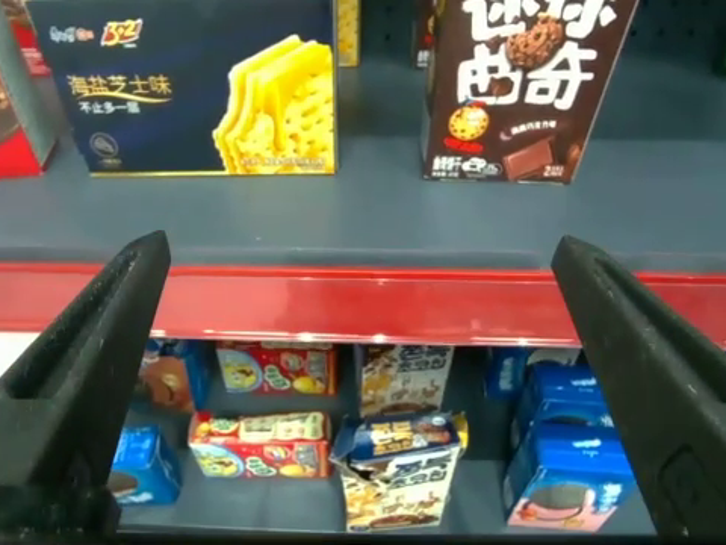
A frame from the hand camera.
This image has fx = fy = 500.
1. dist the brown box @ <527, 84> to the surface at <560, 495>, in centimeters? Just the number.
40.9
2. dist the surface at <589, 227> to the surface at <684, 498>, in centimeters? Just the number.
22.0
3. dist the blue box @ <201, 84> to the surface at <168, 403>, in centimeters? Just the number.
45.5
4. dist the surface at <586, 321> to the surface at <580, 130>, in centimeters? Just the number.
21.0
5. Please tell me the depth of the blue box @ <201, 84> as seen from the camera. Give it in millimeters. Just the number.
270
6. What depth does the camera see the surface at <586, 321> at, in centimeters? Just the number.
11.3
